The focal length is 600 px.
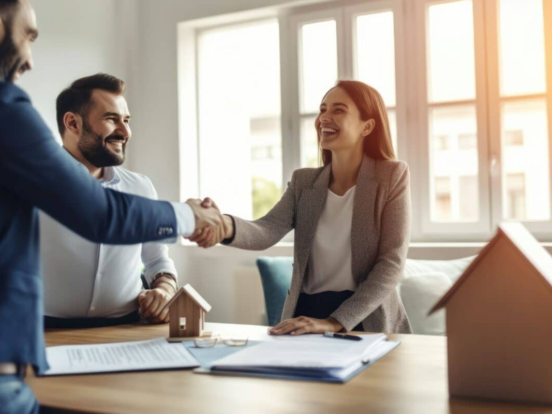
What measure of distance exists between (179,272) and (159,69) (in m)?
1.44

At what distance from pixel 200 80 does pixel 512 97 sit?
2.11 m

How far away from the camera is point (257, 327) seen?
163 centimetres

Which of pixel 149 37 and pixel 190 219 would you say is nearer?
pixel 190 219

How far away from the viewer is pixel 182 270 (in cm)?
414

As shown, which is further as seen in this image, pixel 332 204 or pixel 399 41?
pixel 399 41

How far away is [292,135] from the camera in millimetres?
3881

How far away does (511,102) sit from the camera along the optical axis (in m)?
3.31

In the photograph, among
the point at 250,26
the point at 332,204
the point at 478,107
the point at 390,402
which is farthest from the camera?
the point at 250,26

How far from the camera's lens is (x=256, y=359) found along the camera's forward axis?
3.89 feet

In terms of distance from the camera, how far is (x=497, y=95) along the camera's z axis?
3.30 metres

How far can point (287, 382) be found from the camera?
108 cm

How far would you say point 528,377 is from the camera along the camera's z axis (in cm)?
94

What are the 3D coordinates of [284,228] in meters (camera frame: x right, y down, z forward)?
(0.03, 0.08, 2.14)

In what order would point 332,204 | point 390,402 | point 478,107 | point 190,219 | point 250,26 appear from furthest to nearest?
point 250,26, point 478,107, point 332,204, point 190,219, point 390,402

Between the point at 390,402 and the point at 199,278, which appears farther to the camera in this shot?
the point at 199,278

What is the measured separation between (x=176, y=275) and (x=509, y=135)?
86.2 inches

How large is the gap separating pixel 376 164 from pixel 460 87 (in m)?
1.57

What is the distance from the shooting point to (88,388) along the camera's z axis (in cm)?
107

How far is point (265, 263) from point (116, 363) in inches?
75.6

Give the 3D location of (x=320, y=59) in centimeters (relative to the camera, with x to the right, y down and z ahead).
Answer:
(29, -95, 386)

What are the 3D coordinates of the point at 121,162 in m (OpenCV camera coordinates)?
(-0.59, -0.17, 2.26)

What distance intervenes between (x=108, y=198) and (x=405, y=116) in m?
2.74
